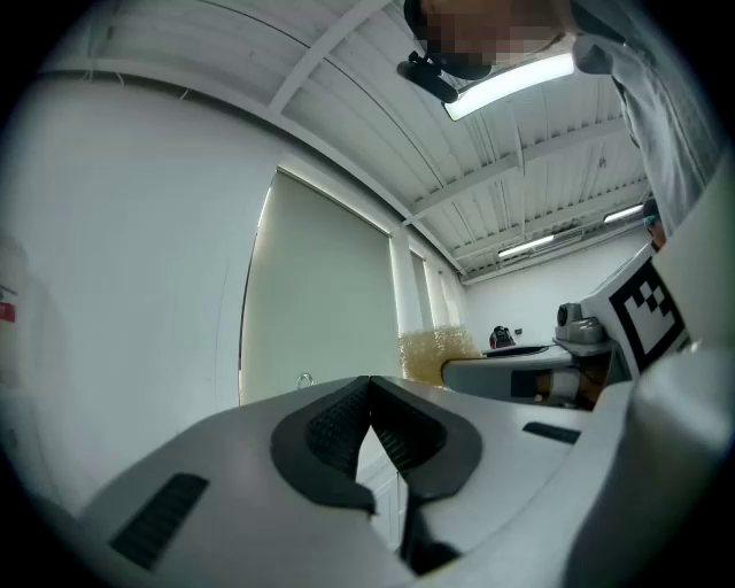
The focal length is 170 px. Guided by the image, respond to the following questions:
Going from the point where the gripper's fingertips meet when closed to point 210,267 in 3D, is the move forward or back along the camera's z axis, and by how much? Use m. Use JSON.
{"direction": "forward", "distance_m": 0.505}

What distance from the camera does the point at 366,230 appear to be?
72.97 inches

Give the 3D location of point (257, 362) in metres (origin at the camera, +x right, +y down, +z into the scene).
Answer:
(-0.569, 0.357, 0.774)

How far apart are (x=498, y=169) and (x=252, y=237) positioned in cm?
234.1

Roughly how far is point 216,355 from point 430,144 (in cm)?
220.7

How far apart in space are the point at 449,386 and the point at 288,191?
1.548 meters

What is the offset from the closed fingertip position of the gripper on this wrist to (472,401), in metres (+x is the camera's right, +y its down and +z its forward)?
(0.041, -0.003, -0.044)

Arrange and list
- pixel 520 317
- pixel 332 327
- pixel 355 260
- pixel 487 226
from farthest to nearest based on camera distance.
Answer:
pixel 520 317 > pixel 487 226 > pixel 355 260 > pixel 332 327

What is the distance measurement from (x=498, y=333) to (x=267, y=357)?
3.761 m

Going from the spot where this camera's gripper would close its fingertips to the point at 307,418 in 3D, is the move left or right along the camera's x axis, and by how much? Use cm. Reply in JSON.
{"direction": "left", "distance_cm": 3.3}

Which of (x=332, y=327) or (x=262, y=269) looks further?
(x=332, y=327)

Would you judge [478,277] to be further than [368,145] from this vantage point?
Yes

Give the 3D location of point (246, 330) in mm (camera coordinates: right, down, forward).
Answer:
(-625, 189, 776)

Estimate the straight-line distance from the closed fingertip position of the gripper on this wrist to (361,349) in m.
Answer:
1.295

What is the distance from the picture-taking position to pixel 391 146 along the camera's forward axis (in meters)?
1.332

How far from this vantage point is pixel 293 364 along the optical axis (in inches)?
35.99

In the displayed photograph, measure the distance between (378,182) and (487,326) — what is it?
12.719 ft

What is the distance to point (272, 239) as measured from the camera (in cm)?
101.2

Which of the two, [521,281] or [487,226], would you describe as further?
[521,281]

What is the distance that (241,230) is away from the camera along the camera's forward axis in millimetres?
761

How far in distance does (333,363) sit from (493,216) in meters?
3.023

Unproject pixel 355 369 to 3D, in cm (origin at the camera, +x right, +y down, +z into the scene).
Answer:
(-9.3, 57.4, 124.4)

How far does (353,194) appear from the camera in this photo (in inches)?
60.49

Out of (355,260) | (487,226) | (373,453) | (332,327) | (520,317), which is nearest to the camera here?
(373,453)

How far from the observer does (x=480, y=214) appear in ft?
7.346

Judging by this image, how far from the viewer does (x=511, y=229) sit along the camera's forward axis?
2.486m

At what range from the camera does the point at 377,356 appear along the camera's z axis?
146.3 cm
